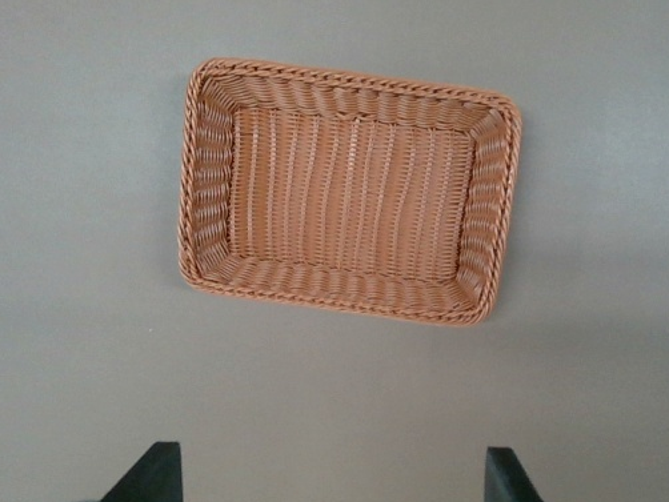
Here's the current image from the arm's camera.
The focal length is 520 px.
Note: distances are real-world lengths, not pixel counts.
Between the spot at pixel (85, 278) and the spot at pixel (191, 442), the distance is 9.6 inches.
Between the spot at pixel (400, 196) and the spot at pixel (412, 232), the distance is 1.7 inches.
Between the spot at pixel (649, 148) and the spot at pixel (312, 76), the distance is 15.1 inches.
